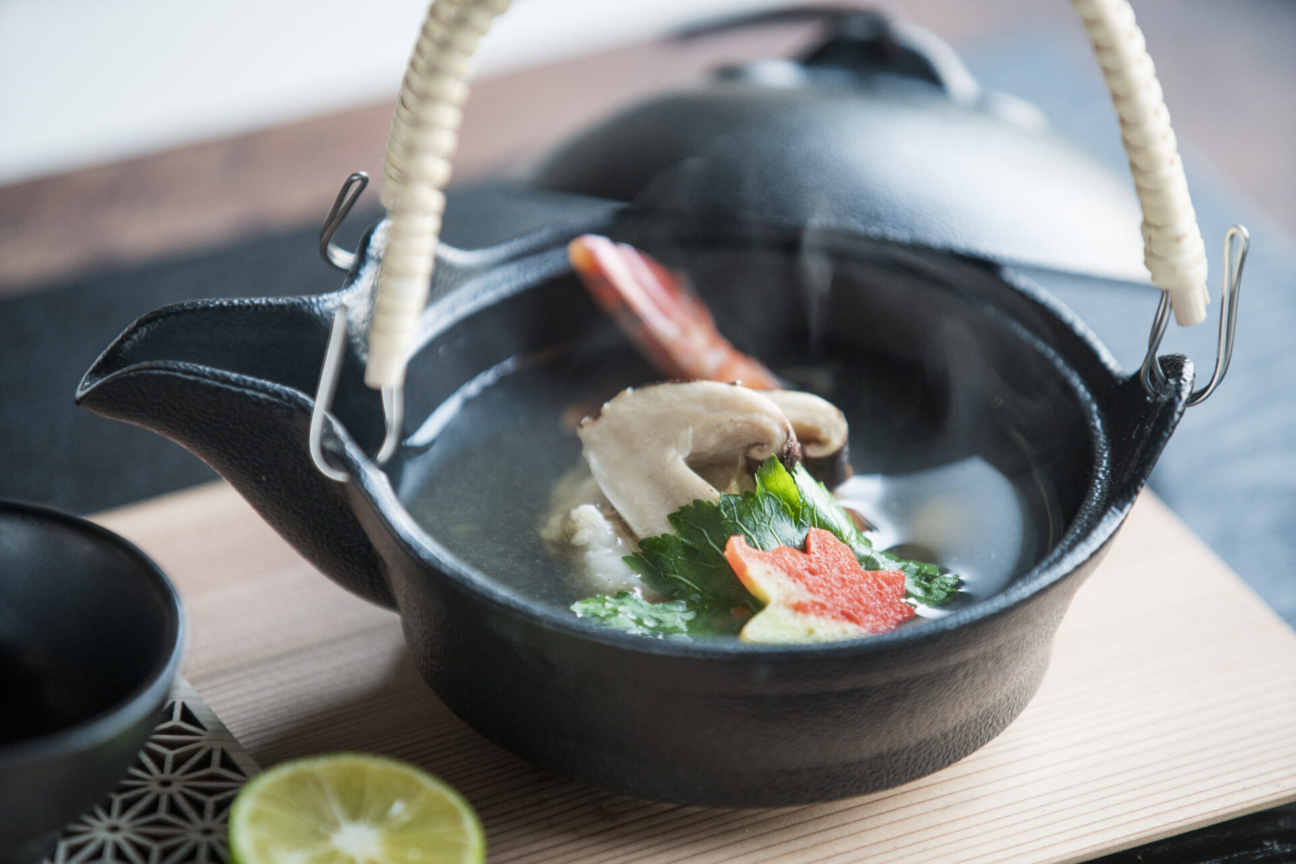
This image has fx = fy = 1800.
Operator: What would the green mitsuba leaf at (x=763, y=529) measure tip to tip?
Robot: 6.9cm
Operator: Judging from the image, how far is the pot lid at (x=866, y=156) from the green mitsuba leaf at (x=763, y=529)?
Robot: 10.5cm
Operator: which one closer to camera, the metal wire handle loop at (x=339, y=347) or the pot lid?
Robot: the metal wire handle loop
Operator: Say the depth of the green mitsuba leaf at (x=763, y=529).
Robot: 32.0cm
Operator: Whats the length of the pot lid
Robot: 12.5cm
